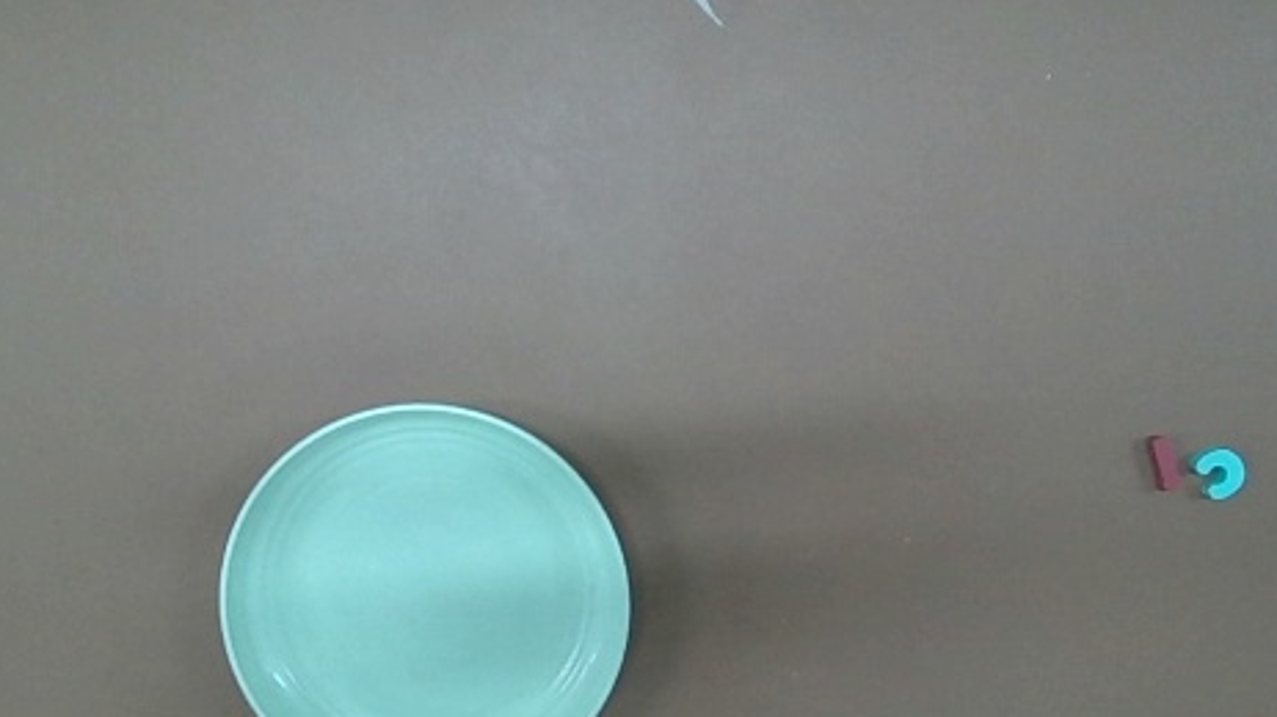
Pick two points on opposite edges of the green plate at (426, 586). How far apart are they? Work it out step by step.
Physical span ≈ 19.6 cm
Opposite edges: (222, 603), (627, 603)
Span in the image = 627 - 222 = 405 px
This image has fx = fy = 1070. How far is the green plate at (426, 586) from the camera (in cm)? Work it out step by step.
Distance = focal length × physical span / span in the image = 1070 × 19.6 / 405 = 51.8 cm
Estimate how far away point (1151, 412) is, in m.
0.529
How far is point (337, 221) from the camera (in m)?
0.525
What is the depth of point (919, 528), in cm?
53.4
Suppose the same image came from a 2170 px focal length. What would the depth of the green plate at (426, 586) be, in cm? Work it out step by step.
Distance = focal length × physical span / span in the image = 2170 × 19.6 / 405 = 105.0 cm
